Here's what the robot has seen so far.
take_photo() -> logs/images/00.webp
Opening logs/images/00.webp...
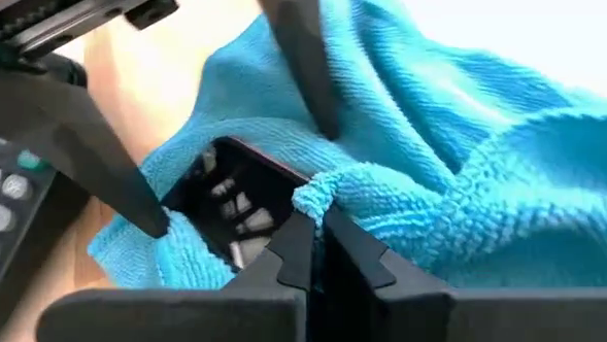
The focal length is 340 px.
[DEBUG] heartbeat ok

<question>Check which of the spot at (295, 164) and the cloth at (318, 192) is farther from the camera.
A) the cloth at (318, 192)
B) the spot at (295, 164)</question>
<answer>B) the spot at (295, 164)</answer>
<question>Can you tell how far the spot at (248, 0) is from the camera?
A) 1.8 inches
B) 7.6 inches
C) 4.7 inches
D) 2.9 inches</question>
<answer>B) 7.6 inches</answer>
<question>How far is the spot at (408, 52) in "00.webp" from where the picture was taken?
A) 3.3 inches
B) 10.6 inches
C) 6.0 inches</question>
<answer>C) 6.0 inches</answer>
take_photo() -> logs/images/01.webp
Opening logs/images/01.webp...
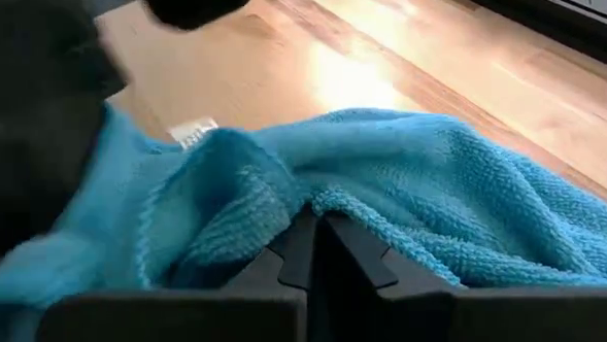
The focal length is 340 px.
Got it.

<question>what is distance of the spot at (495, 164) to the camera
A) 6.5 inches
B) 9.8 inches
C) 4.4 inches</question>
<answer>C) 4.4 inches</answer>
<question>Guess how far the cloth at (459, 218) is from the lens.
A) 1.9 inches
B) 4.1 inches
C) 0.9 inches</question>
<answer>B) 4.1 inches</answer>
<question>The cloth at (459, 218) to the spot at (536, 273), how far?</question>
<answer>0.9 inches</answer>
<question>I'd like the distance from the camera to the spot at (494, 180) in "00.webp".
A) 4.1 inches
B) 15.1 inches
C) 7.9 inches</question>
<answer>A) 4.1 inches</answer>
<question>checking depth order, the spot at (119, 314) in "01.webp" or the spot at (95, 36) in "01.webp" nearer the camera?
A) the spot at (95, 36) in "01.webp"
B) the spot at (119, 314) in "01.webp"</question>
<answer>B) the spot at (119, 314) in "01.webp"</answer>
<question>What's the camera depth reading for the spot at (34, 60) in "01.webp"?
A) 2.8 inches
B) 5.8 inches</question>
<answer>A) 2.8 inches</answer>
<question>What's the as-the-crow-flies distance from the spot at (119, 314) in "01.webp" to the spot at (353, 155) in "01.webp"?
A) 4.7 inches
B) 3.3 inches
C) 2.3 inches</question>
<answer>B) 3.3 inches</answer>
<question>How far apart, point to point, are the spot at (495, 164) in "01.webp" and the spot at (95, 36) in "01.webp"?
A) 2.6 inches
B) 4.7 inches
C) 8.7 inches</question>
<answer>B) 4.7 inches</answer>
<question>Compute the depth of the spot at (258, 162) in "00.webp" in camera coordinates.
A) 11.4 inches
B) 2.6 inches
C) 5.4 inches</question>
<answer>C) 5.4 inches</answer>
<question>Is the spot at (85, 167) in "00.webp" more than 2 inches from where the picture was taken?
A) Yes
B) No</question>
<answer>A) Yes</answer>
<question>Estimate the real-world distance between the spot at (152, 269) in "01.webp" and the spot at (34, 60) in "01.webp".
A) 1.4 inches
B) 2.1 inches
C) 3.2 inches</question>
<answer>B) 2.1 inches</answer>
